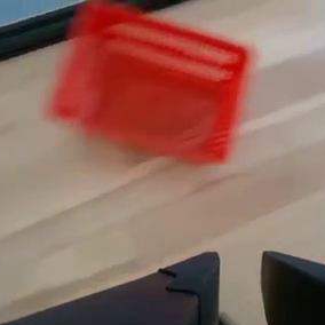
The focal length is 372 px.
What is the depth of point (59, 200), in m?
0.333
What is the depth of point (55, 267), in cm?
32.5
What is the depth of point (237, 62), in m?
0.336
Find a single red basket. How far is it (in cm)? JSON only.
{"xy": [150, 94], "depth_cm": 35.7}
